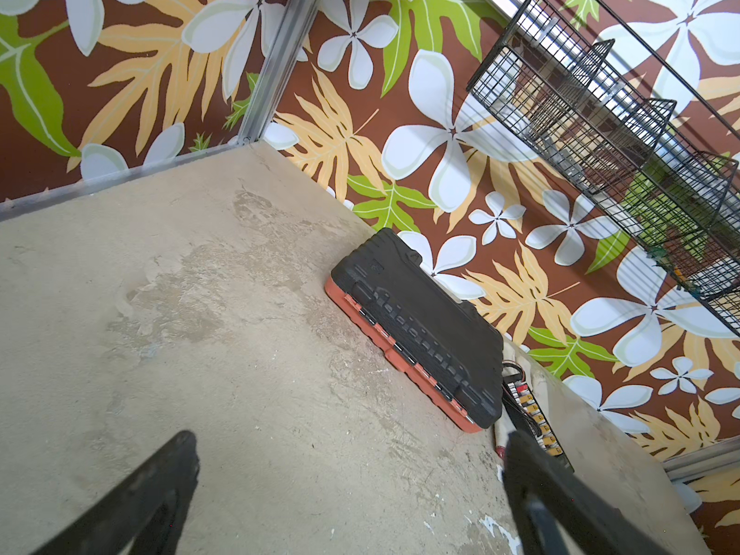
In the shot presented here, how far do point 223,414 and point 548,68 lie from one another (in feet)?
1.964

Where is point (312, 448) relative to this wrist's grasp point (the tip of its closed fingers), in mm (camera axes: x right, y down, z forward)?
(-46, 93, 184)

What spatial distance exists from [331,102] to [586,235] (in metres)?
0.532

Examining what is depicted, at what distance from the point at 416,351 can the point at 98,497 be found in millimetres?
305

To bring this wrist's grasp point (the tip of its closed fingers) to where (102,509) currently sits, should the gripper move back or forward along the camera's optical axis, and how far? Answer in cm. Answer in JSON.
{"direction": "back", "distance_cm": 3.3}

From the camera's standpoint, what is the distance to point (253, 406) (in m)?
0.269

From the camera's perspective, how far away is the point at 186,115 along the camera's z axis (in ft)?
1.441

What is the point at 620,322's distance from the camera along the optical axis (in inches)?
26.51

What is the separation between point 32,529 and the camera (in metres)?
0.157

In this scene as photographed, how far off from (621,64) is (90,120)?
69.1 cm

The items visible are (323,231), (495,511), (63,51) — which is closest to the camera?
(63,51)

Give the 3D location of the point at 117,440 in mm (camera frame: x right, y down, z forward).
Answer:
(-169, 102, 199)

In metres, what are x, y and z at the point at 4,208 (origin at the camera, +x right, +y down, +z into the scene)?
(-0.357, -0.063, 0.281)

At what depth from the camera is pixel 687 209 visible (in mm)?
541

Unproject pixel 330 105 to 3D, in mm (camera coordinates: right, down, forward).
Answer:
(-77, -307, 589)

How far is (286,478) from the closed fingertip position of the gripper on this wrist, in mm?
196

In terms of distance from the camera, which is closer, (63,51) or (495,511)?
(63,51)

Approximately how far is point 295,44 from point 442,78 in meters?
0.263

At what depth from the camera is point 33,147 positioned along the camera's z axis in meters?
0.274

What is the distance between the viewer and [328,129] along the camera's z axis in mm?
611

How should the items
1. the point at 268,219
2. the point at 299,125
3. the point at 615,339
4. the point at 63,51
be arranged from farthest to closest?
the point at 615,339 > the point at 299,125 > the point at 268,219 > the point at 63,51

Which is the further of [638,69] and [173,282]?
[638,69]

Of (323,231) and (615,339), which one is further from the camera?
(615,339)

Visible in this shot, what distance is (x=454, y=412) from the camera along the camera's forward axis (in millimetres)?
401

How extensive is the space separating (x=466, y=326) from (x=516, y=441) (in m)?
0.398

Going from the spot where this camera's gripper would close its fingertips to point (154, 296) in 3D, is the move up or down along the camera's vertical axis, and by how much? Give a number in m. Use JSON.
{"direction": "up", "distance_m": 0.034}

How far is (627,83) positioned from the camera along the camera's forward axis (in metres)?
0.473
